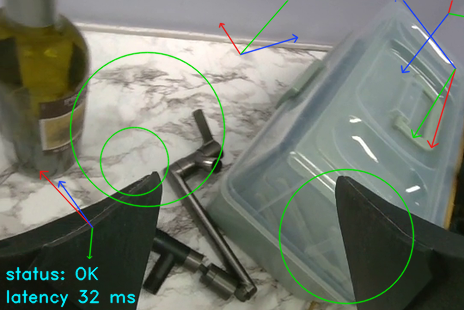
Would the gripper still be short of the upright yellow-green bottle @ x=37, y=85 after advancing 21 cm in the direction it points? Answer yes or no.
no
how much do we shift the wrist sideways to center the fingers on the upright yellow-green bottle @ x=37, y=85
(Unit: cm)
15.6 to the left
